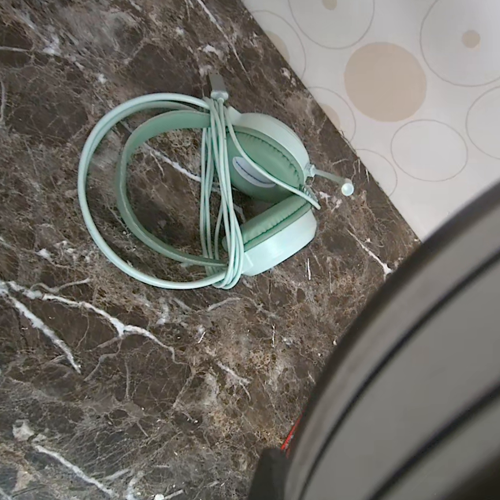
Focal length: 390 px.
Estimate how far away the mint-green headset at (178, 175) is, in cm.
35.6
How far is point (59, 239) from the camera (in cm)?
33.9
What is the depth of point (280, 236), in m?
0.37
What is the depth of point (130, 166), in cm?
38.2
